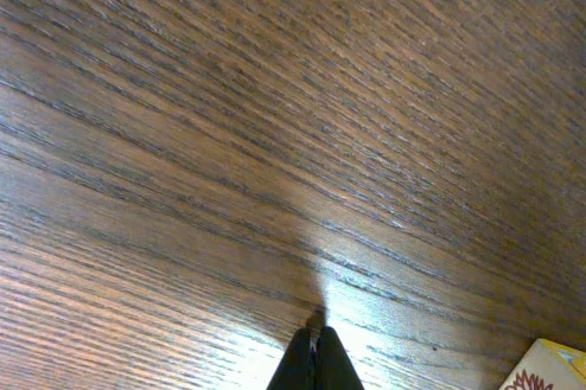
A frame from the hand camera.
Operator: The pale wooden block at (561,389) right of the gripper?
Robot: yep
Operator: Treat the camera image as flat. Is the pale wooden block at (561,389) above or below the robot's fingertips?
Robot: below
